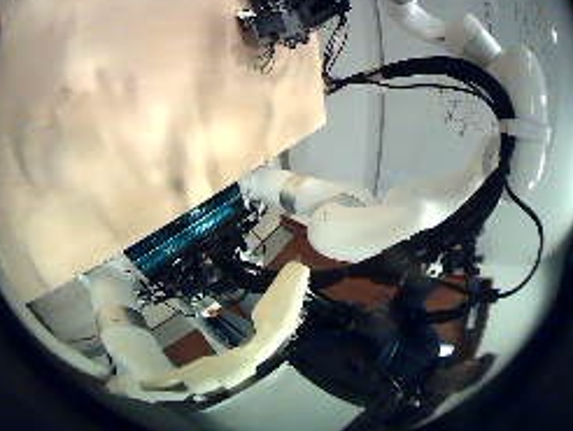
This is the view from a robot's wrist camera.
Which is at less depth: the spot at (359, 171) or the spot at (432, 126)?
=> the spot at (432, 126)
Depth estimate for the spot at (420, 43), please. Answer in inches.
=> ~17.2in
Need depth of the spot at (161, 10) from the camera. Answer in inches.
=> ~3.9in
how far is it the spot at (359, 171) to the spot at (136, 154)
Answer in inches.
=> ~51.2in
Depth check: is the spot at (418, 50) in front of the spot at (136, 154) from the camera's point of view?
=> nope
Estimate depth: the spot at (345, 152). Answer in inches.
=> ~46.9in
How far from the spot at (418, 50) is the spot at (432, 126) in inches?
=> ~16.9in
